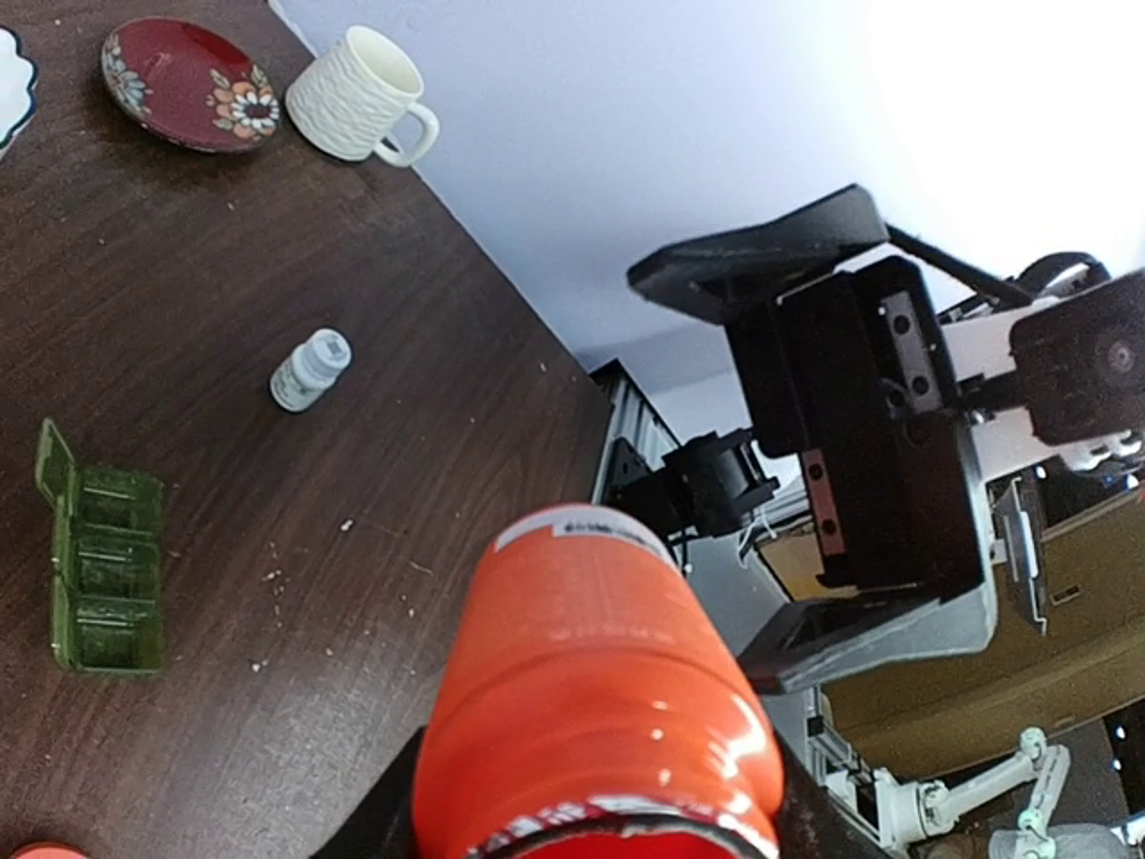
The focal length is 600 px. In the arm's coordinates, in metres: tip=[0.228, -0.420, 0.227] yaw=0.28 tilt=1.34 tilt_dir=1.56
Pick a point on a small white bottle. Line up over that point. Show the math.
Small white bottle: at (305, 376)
Going straight down, the gripper lands at: (206, 799)
Error right in the image ≈ -0.037 m (measured in the arm's xy plane; from this camera angle, the point appears right of the landing spot)
Error up in the image ≈ 0.215 m
Image right, in the arm's axes = (cos(yaw), sin(yaw)) = (cos(0.28), sin(0.28)) = (0.961, 0.276)
Image up, in the arm's axes = (-sin(yaw), cos(yaw)) = (-0.276, 0.961)
Move = error right * image right + error up * image up = -0.037 * (0.961, 0.276) + 0.215 * (-0.276, 0.961) = (-0.095, 0.196) m
Target = tip + move = (0.228, -0.420) + (-0.095, 0.196) = (0.133, -0.224) m
Length of the move = sqrt((-0.095)^2 + 0.196^2) = 0.218 m
Lined up before the move (within 0.02 m)? 0.218 >= 0.02, so no
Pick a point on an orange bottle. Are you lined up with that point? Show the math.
Orange bottle: at (598, 729)
Going straight down, the gripper lands at: (206, 799)
Error right in the image ≈ -0.030 m (measured in the arm's xy plane; from this camera angle, the point appears right of the landing spot)
Error up in the image ≈ -0.007 m (measured in the arm's xy plane; from this camera angle, the point appears above the landing spot)
Image right, in the arm's axes = (cos(yaw), sin(yaw)) = (cos(0.28), sin(0.28)) = (0.961, 0.276)
Image up, in the arm's axes = (-sin(yaw), cos(yaw)) = (-0.276, 0.961)
Move = error right * image right + error up * image up = -0.030 * (0.961, 0.276) + (-0.007) * (-0.276, 0.961) = (-0.027, -0.015) m
Target = tip + move = (0.228, -0.420) + (-0.027, -0.015) = (0.201, -0.435) m
Length of the move = sqrt((-0.027)^2 + (-0.015)^2) = 0.031 m
Lined up (within 0.02 m)? 0.031 >= 0.02, so no
